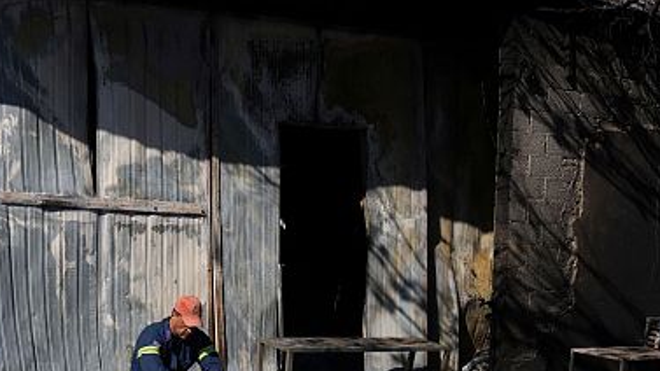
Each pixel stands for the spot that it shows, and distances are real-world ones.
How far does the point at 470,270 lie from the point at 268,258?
196cm

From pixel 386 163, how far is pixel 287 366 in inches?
77.5

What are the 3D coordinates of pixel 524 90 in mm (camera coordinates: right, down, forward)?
(1445, -710, 10607)

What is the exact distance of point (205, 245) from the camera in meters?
10.2

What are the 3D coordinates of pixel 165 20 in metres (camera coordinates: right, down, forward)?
(-1.20, -1.20, 10.16)

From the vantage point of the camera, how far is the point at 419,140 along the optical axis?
446 inches

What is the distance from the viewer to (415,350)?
1078cm

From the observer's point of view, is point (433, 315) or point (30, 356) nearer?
point (30, 356)

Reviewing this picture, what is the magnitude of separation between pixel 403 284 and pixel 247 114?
192 centimetres

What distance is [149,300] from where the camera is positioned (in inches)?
393

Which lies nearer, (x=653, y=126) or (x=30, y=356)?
(x=30, y=356)

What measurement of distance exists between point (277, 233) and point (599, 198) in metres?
2.48

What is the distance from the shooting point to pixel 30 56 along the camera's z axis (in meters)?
9.58

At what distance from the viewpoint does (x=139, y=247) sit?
32.6 ft

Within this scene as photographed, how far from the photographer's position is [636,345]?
1094cm

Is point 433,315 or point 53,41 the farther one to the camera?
point 433,315

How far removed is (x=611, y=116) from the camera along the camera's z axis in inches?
433

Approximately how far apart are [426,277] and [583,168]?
153 centimetres

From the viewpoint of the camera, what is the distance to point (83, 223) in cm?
968

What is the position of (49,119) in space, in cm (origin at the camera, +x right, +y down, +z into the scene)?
(-194, -46, 962)

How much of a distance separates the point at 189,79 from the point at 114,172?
931 millimetres
